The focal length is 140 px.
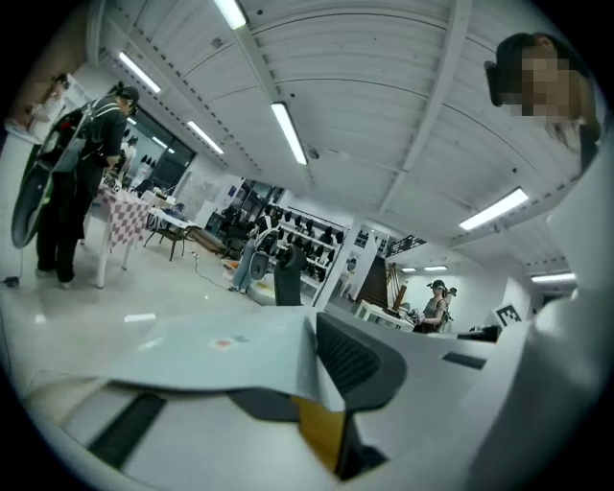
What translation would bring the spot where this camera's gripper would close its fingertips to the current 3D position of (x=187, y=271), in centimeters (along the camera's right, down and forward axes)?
(-185.4, 37.7, 173.0)

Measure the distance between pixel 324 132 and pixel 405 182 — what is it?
1571mm

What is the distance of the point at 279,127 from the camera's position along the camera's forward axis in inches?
83.72

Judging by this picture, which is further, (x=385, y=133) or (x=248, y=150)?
(x=248, y=150)

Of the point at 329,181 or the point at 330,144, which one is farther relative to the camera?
the point at 329,181

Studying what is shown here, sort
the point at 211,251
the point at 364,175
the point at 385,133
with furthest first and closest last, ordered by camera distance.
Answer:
the point at 211,251, the point at 364,175, the point at 385,133

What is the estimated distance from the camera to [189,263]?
2116mm

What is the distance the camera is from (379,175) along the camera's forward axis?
231.2 cm

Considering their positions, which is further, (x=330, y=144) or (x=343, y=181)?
(x=343, y=181)

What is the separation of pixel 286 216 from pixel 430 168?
2.780 meters

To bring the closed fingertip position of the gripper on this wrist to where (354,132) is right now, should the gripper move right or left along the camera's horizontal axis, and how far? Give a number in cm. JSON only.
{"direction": "right", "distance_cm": 65.9}

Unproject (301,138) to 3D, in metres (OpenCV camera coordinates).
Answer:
(-0.101, -1.890, 2.253)

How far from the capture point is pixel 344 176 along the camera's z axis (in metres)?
2.833

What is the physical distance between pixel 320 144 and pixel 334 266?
2.511m

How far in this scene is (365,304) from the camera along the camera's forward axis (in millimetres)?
2206

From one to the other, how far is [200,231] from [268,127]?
12.848 ft

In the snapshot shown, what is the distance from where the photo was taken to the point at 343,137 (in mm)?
1870

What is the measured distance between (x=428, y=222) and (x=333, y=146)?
2651 mm

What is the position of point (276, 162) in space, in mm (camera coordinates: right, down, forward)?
(-777, -2079, 3359)

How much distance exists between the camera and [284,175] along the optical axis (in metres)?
3.912

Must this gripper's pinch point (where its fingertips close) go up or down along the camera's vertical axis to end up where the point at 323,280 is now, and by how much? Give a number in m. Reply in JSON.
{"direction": "down", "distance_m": 0.660}

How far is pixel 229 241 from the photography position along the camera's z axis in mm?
3373

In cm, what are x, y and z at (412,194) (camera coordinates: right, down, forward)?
(191.7, -91.6, 224.0)

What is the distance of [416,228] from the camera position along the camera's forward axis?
9.732ft

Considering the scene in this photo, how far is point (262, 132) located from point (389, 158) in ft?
7.957

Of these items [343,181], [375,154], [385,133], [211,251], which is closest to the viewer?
[385,133]

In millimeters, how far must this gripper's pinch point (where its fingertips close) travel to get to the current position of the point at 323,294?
3289
